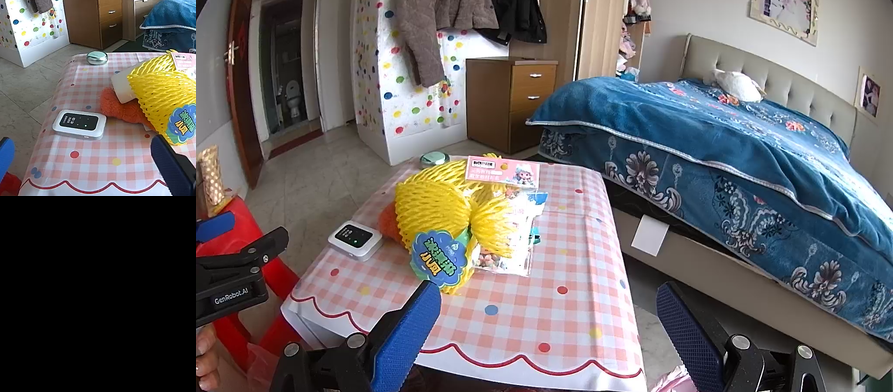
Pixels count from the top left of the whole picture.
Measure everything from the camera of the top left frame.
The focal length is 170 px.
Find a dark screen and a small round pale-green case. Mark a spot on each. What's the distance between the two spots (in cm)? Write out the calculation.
Dark screen: pixel (79, 123), depth ~ 30.9 cm
Small round pale-green case: pixel (96, 57), depth ~ 51.2 cm
Difference in the image plane ~ 17.2 cm
Depth difference = 51.2 - 30.9 = 20.3 cm
Total distance = sqrt(difference in the image plane**2 + depth difference**2) = sqrt(17.2**2 + 20.3**2) = 26.6 cm
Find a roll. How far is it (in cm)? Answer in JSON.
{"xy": [121, 85], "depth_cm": 31.6}
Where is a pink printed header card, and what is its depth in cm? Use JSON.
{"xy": [188, 63], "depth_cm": 27.6}
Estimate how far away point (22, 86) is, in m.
1.27
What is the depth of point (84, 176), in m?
0.24
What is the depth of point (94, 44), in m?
1.61
